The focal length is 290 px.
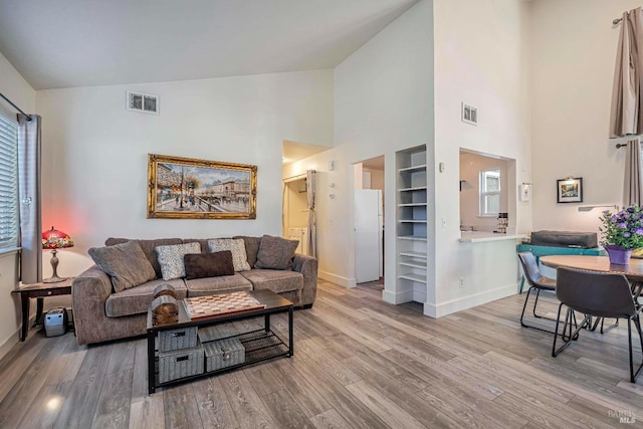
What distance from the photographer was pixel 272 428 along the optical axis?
65.1 inches

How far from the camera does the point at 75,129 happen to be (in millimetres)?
3436

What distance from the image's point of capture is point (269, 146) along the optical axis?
469 centimetres

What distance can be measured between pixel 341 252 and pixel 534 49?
4.96 m

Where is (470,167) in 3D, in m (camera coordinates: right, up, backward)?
(3.43, 1.09, -6.70)

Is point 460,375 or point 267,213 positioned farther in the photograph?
point 267,213

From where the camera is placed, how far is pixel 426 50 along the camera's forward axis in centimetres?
358

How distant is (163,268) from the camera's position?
11.0ft

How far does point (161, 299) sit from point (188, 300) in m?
0.47

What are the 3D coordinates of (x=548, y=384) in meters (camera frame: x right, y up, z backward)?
(1.62, -1.21, -2.08)

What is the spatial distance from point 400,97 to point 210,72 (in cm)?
262

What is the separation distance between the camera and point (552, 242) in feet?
14.6

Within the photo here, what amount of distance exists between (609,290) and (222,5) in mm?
3958

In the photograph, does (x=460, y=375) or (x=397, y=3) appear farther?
(x=397, y=3)

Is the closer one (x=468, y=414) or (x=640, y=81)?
(x=468, y=414)

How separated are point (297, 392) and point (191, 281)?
1.87 meters

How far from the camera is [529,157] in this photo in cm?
501

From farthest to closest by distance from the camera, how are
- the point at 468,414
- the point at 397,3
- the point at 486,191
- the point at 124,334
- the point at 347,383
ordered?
the point at 486,191
the point at 397,3
the point at 124,334
the point at 347,383
the point at 468,414

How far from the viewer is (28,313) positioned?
281 cm

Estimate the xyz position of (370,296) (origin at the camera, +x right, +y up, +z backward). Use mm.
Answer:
(729, -1232, -4359)

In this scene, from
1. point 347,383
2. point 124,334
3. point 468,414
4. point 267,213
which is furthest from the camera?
point 267,213

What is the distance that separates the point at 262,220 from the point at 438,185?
262 centimetres

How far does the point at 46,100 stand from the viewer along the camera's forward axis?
3.31 meters
